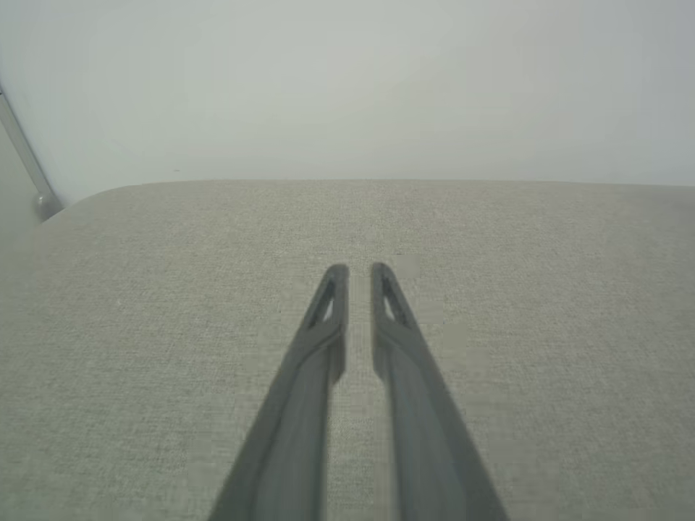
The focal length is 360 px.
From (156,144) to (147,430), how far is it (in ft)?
2.06

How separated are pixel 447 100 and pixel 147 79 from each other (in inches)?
20.22

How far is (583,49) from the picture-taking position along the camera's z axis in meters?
0.51

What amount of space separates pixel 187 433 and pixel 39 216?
2.582 feet

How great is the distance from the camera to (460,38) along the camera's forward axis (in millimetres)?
520

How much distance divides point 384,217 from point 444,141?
1.090 ft

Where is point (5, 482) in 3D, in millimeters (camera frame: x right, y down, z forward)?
(-170, 110, 177)

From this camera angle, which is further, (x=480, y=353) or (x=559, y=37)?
(x=559, y=37)

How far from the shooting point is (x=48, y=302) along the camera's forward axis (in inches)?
11.09

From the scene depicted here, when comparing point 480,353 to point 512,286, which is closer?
point 480,353

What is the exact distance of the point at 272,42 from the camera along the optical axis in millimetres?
552

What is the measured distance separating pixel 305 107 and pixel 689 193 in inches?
22.75

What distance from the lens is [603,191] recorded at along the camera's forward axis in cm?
41.2

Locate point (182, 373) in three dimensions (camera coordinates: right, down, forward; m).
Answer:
(-0.099, 0.068, 0.220)

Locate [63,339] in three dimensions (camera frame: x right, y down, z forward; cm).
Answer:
(-19.3, 5.4, 24.9)

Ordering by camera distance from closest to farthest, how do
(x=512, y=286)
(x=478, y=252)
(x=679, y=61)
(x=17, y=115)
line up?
(x=512, y=286), (x=478, y=252), (x=679, y=61), (x=17, y=115)

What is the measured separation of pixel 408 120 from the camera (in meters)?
0.60

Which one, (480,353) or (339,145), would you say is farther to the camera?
(339,145)

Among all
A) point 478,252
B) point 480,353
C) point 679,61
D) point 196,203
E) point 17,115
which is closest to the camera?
point 480,353

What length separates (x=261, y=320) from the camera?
0.823ft

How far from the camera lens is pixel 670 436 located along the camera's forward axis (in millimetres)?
173

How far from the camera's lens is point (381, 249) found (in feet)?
1.03

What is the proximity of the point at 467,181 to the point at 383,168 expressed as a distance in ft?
0.77
